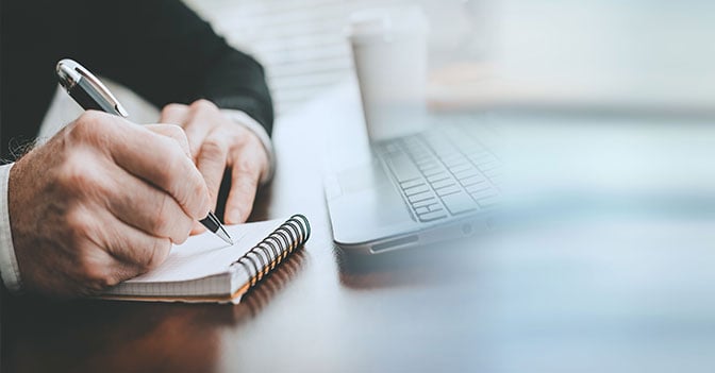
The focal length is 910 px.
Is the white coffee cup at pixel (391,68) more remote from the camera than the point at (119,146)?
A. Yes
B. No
A
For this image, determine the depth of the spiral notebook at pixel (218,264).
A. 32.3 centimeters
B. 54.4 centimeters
B
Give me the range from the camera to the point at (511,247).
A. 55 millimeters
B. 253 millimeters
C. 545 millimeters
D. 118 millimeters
C
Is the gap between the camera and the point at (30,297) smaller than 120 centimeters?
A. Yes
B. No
A
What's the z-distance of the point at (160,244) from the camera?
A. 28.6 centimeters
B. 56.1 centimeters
B
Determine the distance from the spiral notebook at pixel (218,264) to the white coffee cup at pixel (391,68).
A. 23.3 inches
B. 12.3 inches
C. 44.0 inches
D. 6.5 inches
B
